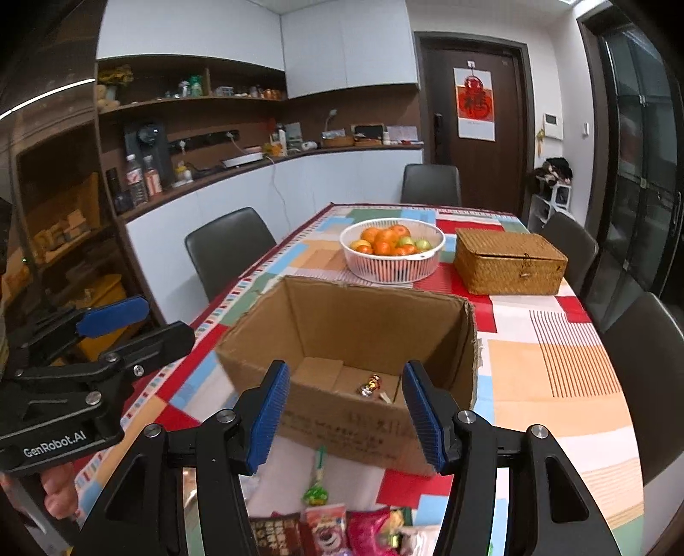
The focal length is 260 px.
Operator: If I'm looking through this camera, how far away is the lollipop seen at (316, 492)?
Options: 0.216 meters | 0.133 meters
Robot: 0.216 meters
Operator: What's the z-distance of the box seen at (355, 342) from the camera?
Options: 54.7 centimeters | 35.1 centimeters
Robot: 35.1 centimeters
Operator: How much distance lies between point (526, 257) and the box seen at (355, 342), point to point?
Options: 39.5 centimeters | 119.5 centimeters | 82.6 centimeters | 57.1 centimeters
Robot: 39.5 centimeters
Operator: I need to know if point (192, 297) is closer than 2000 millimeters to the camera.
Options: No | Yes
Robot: Yes
